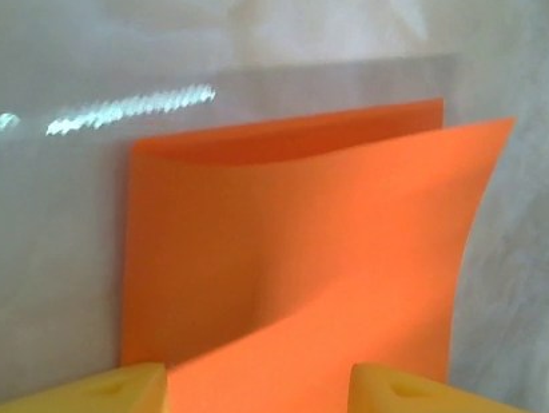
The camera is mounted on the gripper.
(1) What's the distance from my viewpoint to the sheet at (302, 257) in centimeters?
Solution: 11.0 cm
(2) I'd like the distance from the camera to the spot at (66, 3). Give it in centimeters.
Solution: 7.1 cm
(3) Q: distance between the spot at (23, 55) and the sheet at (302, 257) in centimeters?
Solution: 6.5 cm
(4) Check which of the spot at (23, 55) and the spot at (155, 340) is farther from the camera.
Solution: the spot at (155, 340)
